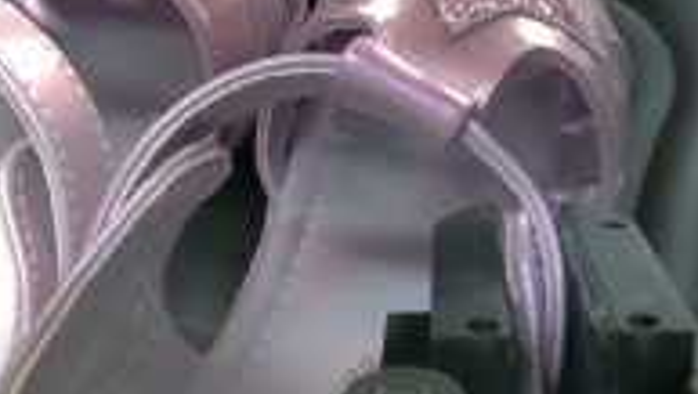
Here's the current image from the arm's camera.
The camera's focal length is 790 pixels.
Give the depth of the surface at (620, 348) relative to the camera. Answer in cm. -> 7.3
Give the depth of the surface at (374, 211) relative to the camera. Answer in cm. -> 14.0
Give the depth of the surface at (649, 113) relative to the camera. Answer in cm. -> 19.2
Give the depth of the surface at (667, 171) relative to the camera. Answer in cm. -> 18.3
